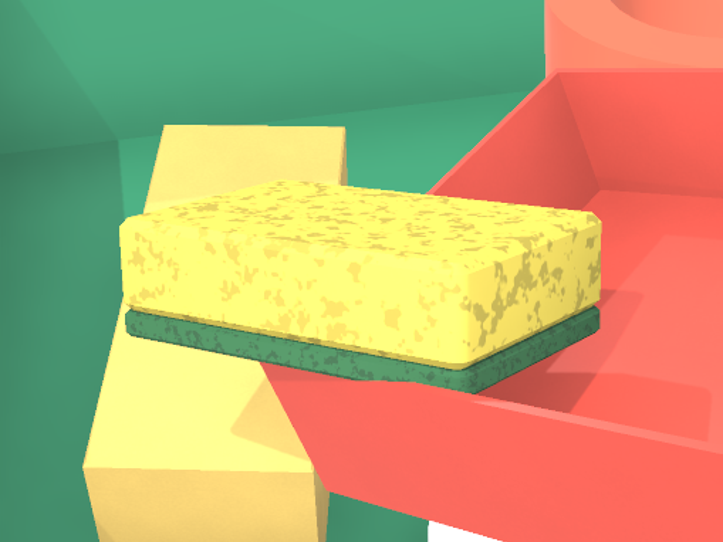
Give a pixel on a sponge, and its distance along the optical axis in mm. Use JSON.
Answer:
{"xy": [365, 281], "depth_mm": 302}

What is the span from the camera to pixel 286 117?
57.8cm

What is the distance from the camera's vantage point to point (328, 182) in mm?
467

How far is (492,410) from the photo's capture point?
11.20 inches

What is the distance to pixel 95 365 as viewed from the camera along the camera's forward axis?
48.5 cm

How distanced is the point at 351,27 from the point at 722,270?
0.235 metres

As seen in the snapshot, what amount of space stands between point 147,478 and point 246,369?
42 millimetres

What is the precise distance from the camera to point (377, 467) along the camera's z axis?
32.8 cm

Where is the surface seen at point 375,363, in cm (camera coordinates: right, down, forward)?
(0.3, 1.9, 30.5)

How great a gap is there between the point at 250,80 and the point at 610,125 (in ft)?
0.668

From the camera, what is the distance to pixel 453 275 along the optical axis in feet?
0.949

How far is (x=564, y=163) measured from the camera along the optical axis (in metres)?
0.399

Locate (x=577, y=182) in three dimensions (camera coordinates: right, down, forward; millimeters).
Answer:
(58, -24, 404)

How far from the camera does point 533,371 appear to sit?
0.354 metres
